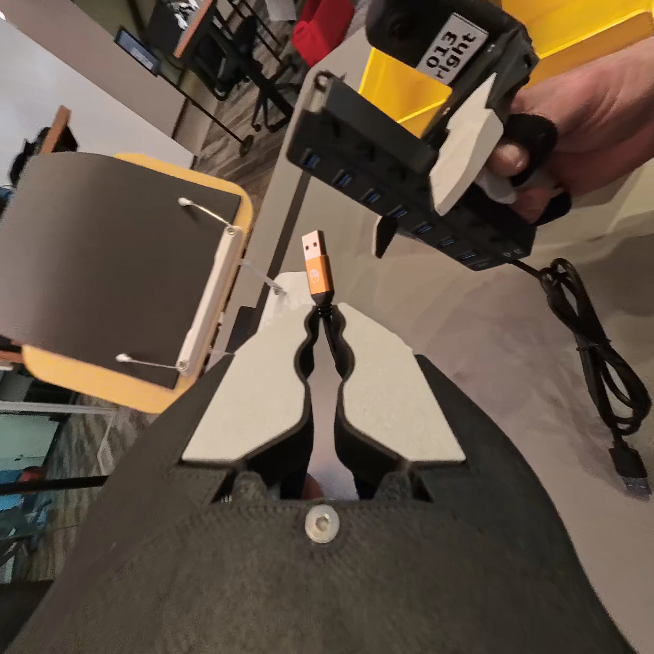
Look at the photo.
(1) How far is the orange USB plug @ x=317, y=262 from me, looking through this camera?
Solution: 5.4 inches
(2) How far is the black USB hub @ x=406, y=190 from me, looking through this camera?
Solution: 6.7 inches
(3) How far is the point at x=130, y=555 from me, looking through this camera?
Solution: 1.8 inches
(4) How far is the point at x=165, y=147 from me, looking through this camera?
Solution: 161.1 inches
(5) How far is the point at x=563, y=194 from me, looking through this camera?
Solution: 8.5 inches
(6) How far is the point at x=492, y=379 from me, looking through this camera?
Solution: 11.1 inches
